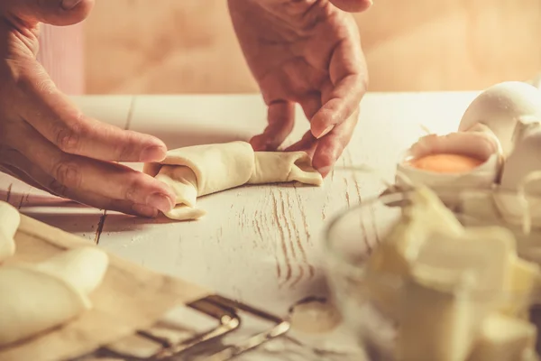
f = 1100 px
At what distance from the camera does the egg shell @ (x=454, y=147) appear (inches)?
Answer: Roughly 20.4 inches.
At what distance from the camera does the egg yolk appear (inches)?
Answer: Roughly 19.9 inches.
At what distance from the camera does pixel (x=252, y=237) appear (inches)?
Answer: Roughly 20.9 inches.
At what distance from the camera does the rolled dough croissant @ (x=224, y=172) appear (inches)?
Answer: Roughly 23.2 inches.
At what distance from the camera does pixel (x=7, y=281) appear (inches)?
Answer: Roughly 17.2 inches.
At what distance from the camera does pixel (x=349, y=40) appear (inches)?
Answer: Roughly 27.5 inches.
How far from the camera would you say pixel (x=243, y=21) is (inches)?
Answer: Roughly 29.8 inches.
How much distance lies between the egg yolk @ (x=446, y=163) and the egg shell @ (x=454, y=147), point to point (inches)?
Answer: Roughly 0.7 inches.
